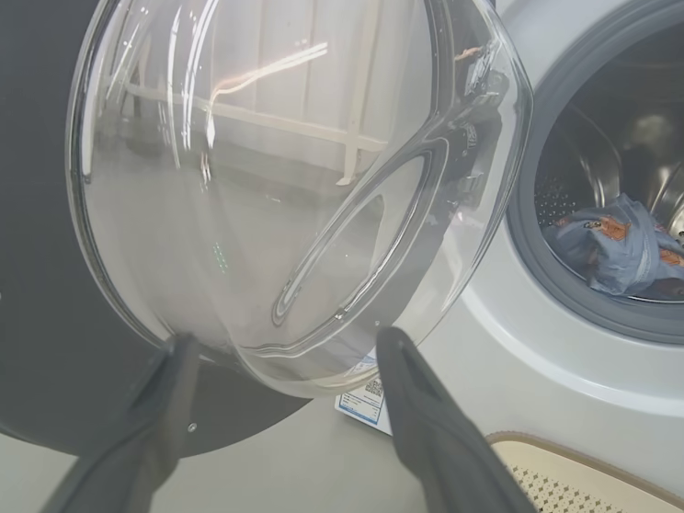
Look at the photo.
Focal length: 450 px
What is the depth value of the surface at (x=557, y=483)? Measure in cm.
approximately 57.1 cm
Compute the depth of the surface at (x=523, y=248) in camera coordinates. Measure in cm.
approximately 53.2 cm
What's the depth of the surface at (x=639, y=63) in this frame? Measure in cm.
approximately 42.8 cm
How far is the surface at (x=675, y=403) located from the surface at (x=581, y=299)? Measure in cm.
approximately 14.9 cm
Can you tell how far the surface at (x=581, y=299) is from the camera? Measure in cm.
approximately 52.2 cm
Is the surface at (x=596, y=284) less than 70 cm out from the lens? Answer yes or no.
yes
